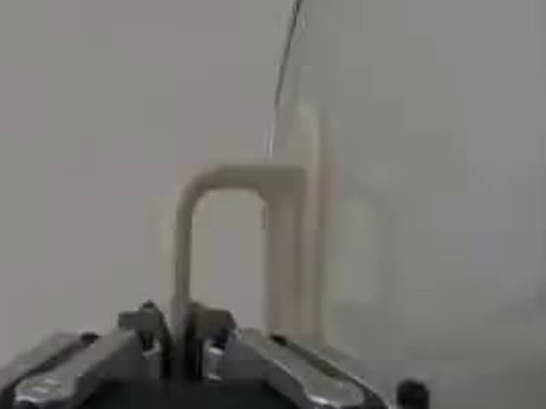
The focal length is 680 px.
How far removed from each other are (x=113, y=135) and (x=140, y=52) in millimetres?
79

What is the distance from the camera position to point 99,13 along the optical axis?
0.57 meters

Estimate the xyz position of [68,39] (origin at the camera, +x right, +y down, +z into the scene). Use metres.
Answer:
(-0.180, -0.146, 0.571)

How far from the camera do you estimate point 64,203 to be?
1.984 ft

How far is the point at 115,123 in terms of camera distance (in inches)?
23.28

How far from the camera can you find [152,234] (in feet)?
2.00

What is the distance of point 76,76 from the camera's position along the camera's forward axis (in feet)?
1.90

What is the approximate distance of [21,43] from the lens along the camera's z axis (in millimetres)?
568

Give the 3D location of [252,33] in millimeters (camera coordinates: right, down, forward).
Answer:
(-18, -147, 580)

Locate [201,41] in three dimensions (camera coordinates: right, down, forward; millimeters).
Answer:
(-63, -141, 580)

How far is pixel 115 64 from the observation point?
0.58 metres

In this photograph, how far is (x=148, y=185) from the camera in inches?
23.85

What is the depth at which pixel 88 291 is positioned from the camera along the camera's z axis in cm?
62.5
